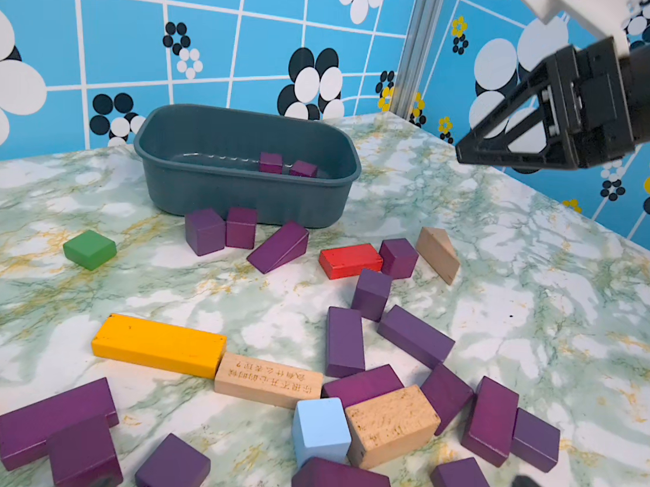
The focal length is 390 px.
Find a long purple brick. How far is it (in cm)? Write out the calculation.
Position in the image: (487, 438)
Edges: (471, 415), (514, 428)
Apparent size = √((514 - 471)² + (428 - 415)²) = 45 px
True size ≈ 3.1 cm
Distance = focal length · true size / apparent size = 390 · 3.1 / 45 = 26.9 cm
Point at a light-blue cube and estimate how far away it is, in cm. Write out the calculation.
Position in the image: (319, 416)
Edges: (292, 434), (349, 429)
Apparent size = √((349 - 292)² + (434 - 429)²) = 57 px
True size ≈ 3.5 cm
Distance = focal length · true size / apparent size = 390 · 3.5 / 57 = 23.9 cm
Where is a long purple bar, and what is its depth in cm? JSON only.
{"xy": [374, 382], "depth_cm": 29.6}
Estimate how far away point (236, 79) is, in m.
0.612
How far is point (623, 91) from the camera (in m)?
0.227
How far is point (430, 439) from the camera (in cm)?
27.4
